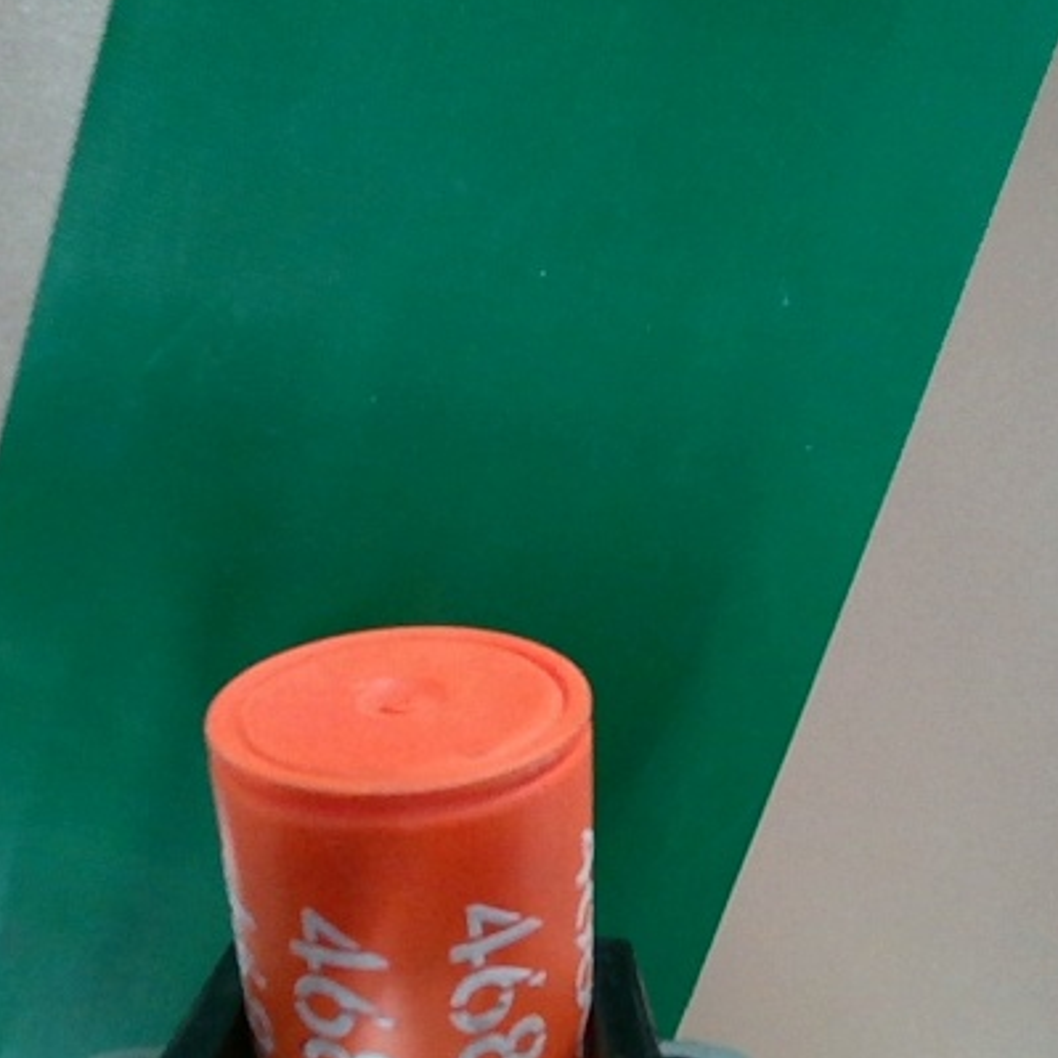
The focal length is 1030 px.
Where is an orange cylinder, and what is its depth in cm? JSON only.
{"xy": [401, 772], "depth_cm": 10.7}
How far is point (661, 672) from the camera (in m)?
0.189
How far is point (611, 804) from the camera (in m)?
0.193
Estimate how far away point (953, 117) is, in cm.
17.7
